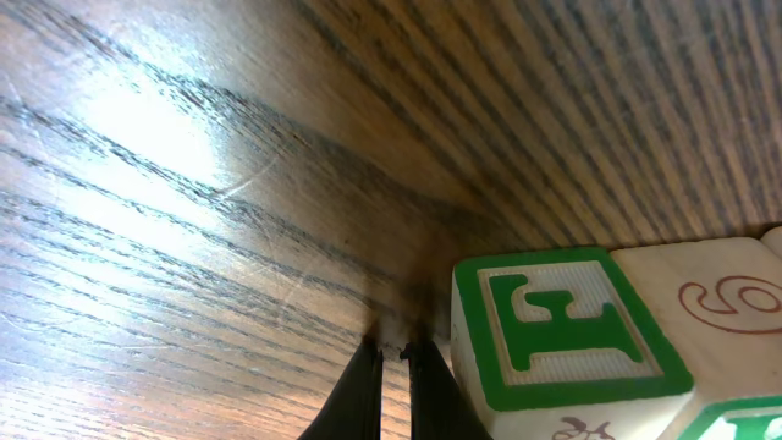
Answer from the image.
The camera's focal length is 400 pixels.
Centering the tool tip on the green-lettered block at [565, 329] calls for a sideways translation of 0.03 metres right.
